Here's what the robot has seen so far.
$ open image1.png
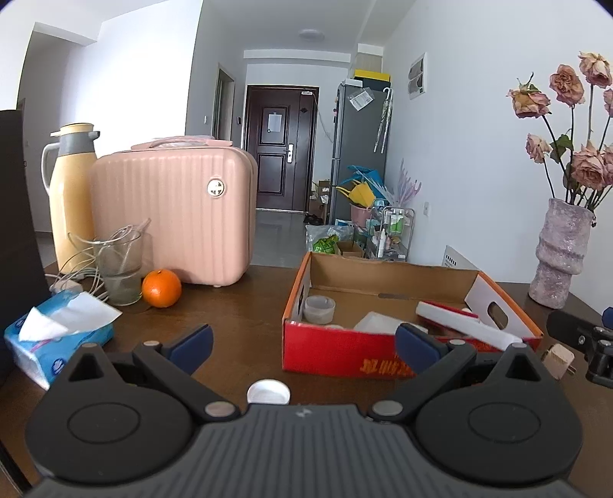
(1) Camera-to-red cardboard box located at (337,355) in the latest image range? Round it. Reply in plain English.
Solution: Seen from the camera, the red cardboard box located at (337,355) in the latest image lies at a depth of 11 in.
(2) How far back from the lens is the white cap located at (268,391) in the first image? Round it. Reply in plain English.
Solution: Relative to the camera, the white cap located at (268,391) in the first image sits at a depth of 10 in.
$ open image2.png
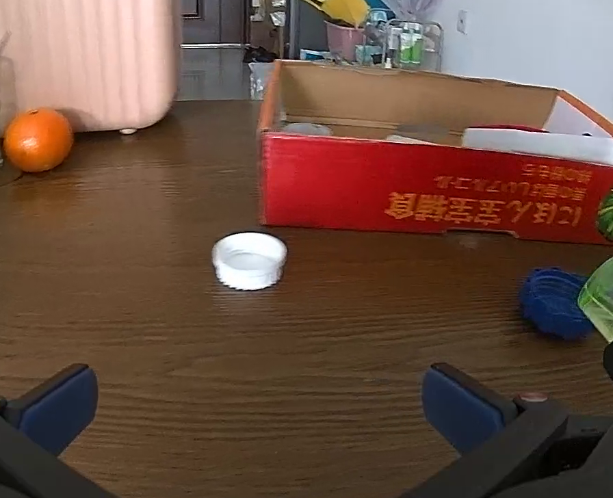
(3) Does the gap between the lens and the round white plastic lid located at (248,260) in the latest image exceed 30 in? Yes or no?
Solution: no
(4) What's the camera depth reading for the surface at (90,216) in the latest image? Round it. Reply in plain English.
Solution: The distance from the camera to the surface at (90,216) in the latest image is 14 in.
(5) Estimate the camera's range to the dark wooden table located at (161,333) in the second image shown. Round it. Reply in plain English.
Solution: The dark wooden table located at (161,333) in the second image shown is at a depth of 10 in.
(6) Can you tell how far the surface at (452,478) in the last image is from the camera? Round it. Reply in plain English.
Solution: The scene depth at the surface at (452,478) in the last image is 3 in.
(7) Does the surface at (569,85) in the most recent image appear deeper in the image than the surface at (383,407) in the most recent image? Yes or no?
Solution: yes
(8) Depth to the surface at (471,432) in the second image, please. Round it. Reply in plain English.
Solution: Looking through the camera, the surface at (471,432) in the second image is about 4 in away.
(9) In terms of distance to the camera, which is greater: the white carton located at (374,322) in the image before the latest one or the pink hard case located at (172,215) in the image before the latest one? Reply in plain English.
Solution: Comparing the pink hard case located at (172,215) in the image before the latest one and the white carton located at (374,322) in the image before the latest one, the more distant object is the pink hard case.
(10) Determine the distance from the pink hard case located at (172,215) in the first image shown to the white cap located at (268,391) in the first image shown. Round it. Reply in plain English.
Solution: The direct distance between the pink hard case located at (172,215) in the first image shown and the white cap located at (268,391) in the first image shown works out to 12 in.
